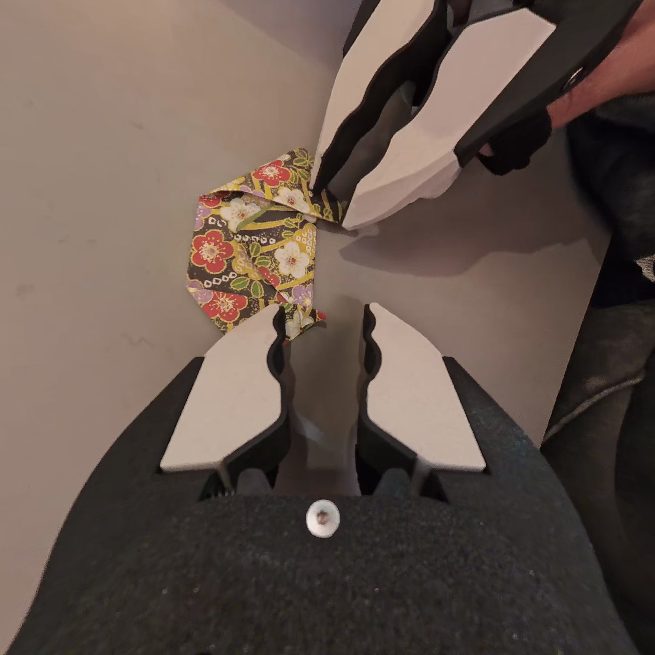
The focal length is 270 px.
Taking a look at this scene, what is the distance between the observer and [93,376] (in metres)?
0.127

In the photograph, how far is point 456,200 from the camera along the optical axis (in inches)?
7.06

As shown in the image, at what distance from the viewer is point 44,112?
0.140m

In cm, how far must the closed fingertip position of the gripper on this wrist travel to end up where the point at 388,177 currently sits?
6.6

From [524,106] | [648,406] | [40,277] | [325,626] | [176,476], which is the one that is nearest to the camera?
[325,626]

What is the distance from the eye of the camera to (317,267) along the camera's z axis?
156mm

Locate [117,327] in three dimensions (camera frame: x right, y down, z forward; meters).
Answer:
(-0.101, 0.000, 0.132)

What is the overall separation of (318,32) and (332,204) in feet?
0.402

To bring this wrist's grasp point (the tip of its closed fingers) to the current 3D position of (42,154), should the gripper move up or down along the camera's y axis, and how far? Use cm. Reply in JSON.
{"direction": "up", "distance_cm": 7.6}

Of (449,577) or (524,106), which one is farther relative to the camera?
(524,106)

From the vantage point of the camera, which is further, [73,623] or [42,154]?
[42,154]

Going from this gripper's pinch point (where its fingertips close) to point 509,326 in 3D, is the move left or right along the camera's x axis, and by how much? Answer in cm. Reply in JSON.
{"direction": "right", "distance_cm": 11.5}

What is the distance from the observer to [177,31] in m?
0.161

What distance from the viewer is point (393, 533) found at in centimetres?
4.7

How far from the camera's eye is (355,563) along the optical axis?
44 mm

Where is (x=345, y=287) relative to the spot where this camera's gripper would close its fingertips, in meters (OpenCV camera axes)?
(0.011, -0.013, 0.014)

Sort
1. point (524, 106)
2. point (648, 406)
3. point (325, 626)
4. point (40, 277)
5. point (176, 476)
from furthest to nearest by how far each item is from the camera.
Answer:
point (648, 406)
point (40, 277)
point (524, 106)
point (176, 476)
point (325, 626)

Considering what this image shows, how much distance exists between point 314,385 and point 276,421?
0.249 ft

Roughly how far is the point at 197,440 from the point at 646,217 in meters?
0.275

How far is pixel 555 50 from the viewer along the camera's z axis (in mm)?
86

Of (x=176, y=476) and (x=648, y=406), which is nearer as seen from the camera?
(x=176, y=476)

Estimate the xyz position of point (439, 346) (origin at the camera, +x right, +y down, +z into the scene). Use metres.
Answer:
(0.066, 0.011, 0.162)

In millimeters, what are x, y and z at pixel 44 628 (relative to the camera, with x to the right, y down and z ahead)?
(-42, 44, 41)

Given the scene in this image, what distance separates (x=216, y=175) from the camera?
0.153 meters

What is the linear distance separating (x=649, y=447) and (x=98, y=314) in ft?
0.980

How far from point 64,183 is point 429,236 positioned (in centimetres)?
19.9

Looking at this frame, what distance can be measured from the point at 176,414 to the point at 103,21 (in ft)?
0.741
